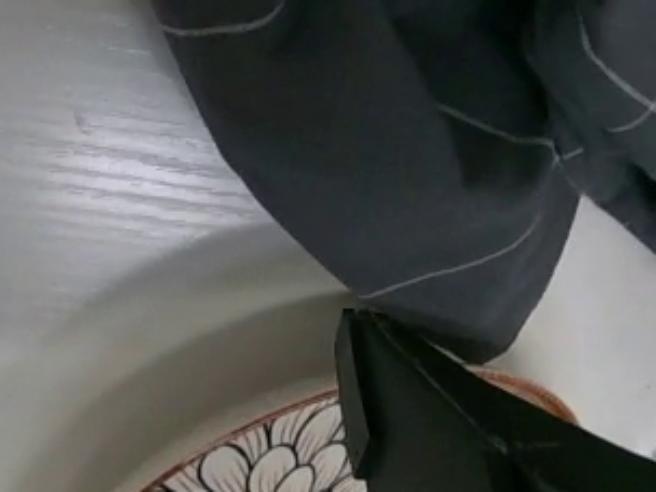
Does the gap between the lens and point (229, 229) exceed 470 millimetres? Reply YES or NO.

NO

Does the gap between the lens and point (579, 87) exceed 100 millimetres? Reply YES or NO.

YES

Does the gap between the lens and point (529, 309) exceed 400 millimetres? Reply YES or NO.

NO

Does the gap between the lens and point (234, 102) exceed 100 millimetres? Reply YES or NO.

YES

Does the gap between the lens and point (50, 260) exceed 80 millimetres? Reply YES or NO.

YES

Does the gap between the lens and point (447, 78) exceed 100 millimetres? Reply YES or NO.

YES

